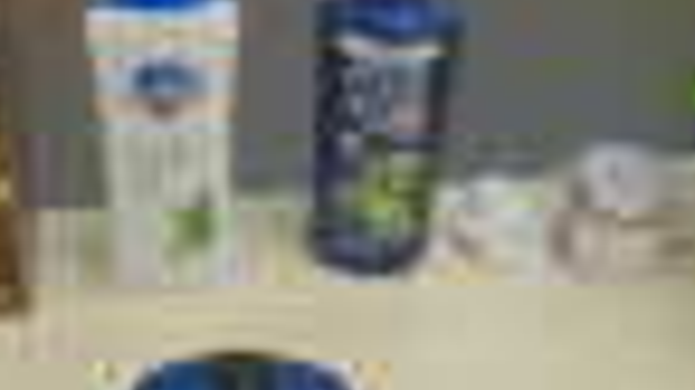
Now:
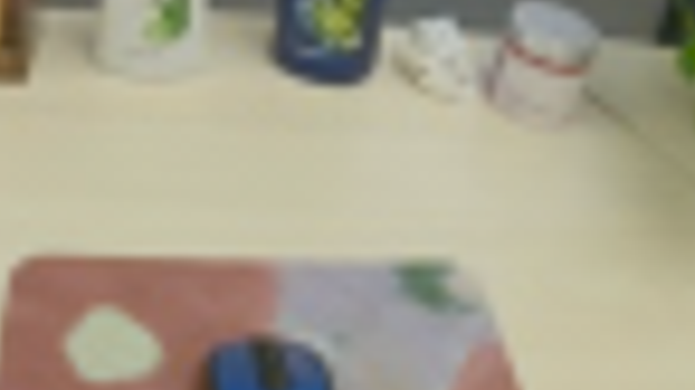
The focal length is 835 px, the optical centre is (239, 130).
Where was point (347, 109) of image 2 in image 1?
[402, 299]
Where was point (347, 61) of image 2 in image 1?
[399, 250]
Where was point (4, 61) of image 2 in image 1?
[2, 297]
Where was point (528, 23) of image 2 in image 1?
[599, 177]
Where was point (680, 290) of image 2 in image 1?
out of view
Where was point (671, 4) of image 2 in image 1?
out of view
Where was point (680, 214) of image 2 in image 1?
out of view
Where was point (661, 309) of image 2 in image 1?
out of view
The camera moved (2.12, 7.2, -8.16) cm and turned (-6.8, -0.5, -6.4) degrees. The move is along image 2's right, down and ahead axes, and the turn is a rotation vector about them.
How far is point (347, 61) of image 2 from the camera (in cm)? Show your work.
Match in image 1: (399, 250)
Lens distortion: small
With the camera's turn undone = (399, 250) rotated by (6.8, 0.5, 6.4) degrees = (396, 168)
Shift in y = 168 - 61 = 107 px
Pixels from centre = 168 - 130 = 38 px
Depth = (focal length · move down - pixels from centre · move ahead) / shift = (835 · 7.2 - 38 · (-8.16)) / 107 = (6012 - (-310.08)) / 107 = 6322.08 / 107 = 59.1 cm
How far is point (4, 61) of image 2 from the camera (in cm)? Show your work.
Match in image 1: (2, 297)
Lens distortion: too large to triangulate
Depth ≈ 55.6 cm
